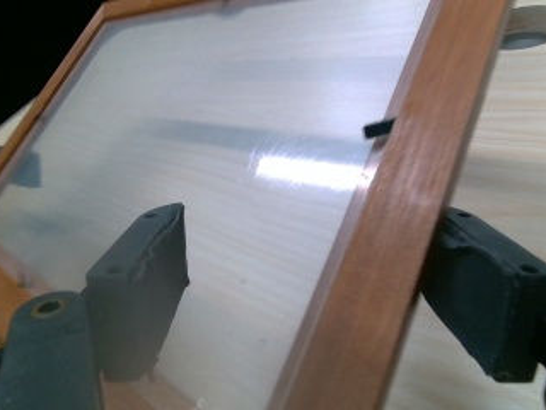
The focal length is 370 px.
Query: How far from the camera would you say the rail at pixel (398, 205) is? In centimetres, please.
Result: Estimated at 8.2 centimeters.
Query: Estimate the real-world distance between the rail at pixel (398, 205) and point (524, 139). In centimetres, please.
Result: ~13.4 centimeters
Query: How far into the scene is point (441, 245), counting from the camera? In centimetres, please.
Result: Point (441, 245) sits about 8.0 centimeters away.
